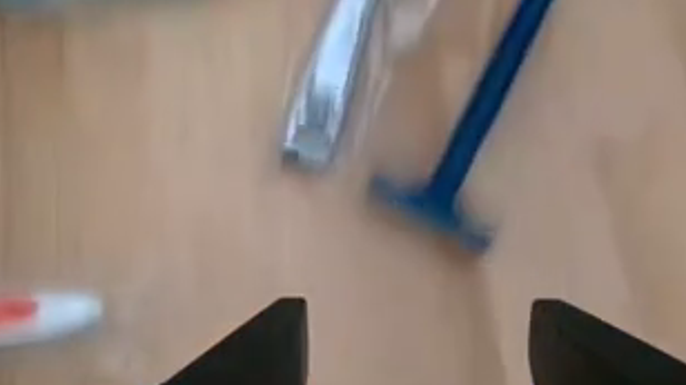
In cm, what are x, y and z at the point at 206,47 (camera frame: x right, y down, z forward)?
(-4.4, -4.6, 23.4)

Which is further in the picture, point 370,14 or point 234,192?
point 370,14

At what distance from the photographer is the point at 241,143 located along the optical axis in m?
0.223

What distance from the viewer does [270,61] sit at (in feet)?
0.770

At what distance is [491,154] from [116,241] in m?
0.117

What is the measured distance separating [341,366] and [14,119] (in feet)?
0.398

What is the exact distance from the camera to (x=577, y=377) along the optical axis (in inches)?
3.38

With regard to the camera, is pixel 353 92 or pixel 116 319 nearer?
pixel 116 319

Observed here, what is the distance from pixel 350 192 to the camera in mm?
221

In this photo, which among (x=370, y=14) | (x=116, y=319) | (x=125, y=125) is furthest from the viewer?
(x=370, y=14)

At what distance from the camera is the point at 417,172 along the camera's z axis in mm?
226

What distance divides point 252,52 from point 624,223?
13.1cm

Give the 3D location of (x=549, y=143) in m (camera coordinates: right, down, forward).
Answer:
(0.068, -0.016, 0.235)

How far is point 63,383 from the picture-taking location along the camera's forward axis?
0.190 metres

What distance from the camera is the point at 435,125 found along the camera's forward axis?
0.233 m

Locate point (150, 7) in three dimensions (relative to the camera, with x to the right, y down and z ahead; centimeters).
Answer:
(-6.2, -6.0, 23.7)

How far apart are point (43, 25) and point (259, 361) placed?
18.5 cm

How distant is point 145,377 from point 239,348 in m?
0.117

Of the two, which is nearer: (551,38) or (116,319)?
(116,319)

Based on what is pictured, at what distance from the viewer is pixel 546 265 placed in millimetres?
219

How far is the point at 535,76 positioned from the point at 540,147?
27 millimetres

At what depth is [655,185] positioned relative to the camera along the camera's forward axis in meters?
0.234

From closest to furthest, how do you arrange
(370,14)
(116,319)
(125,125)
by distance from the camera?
1. (116,319)
2. (125,125)
3. (370,14)
